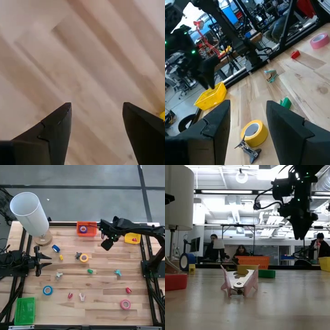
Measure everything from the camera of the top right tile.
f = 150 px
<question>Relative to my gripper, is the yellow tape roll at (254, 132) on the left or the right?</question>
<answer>Looks like right.</answer>
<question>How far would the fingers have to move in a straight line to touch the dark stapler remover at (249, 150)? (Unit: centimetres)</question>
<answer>Roughly 25.1 centimetres.</answer>
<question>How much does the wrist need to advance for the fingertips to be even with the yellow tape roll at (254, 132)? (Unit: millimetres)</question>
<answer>190 millimetres.</answer>
